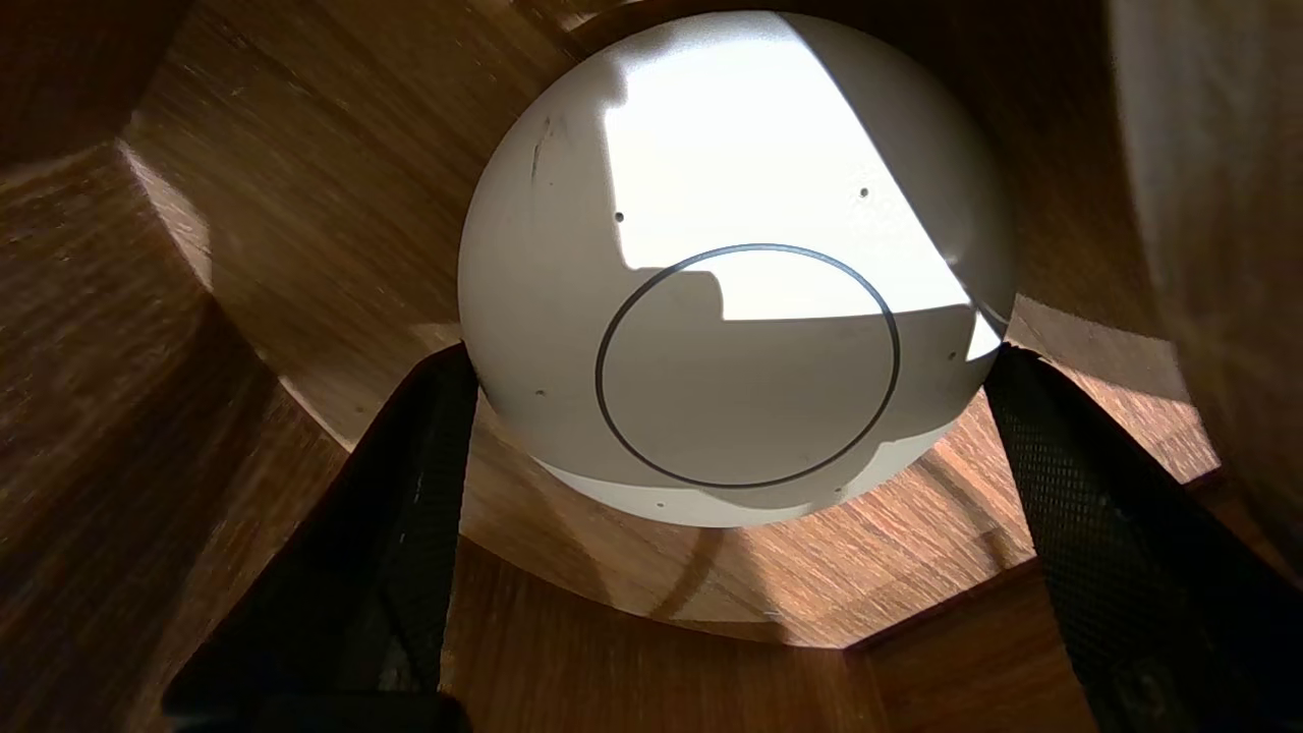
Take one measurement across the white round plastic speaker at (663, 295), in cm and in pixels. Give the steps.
Physical size ≈ 8.2 cm
Endpoints: (475, 365), (995, 173)
Size in pixels = √((995 - 475)² + (365 - 173)²) = 554 px
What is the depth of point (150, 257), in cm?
13.2
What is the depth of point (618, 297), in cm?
9.0
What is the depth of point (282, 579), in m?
0.066
